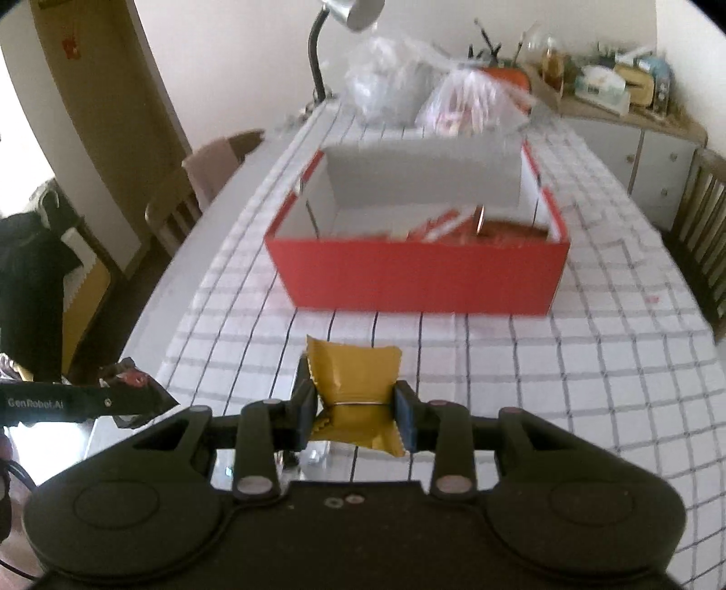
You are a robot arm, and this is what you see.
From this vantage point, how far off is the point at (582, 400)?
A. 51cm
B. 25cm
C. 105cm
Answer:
B
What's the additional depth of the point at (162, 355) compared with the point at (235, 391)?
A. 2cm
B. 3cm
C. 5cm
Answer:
C
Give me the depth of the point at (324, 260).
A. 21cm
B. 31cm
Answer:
B
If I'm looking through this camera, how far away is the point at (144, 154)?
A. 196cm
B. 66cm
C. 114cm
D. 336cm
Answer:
A
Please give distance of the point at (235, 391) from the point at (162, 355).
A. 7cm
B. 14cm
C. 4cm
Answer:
B
